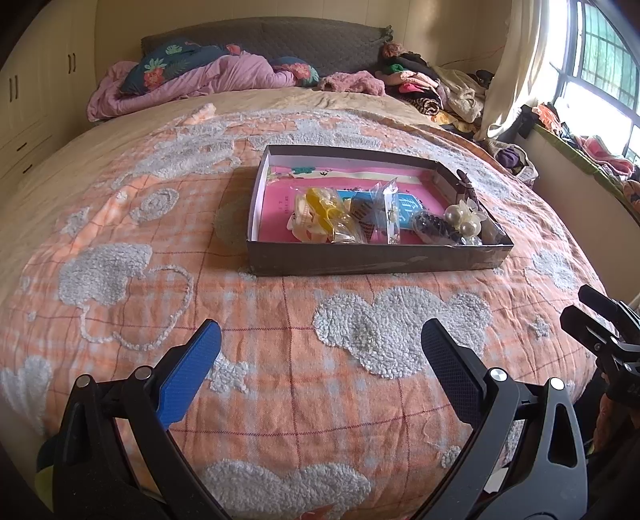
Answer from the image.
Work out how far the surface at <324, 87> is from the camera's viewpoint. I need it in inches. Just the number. 46.7
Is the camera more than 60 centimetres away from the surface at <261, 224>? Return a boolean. false
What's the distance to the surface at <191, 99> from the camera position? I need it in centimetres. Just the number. 100.4
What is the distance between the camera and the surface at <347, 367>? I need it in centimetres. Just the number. 16.8
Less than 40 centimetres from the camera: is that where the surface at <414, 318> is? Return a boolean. true
